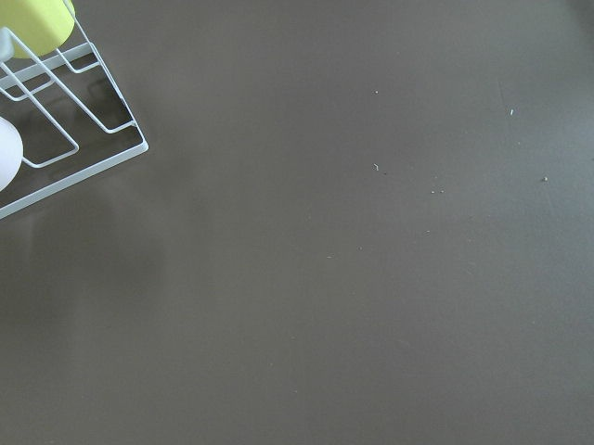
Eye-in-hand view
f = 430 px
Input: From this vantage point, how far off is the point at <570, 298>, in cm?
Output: 40.8 centimetres
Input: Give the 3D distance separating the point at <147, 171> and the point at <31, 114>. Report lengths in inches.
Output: 5.1 inches
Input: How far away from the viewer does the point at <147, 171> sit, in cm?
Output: 41.4 centimetres
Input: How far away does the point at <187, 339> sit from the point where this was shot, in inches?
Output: 14.7 inches
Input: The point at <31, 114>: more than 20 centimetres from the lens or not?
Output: yes
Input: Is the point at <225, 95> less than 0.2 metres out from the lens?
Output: no
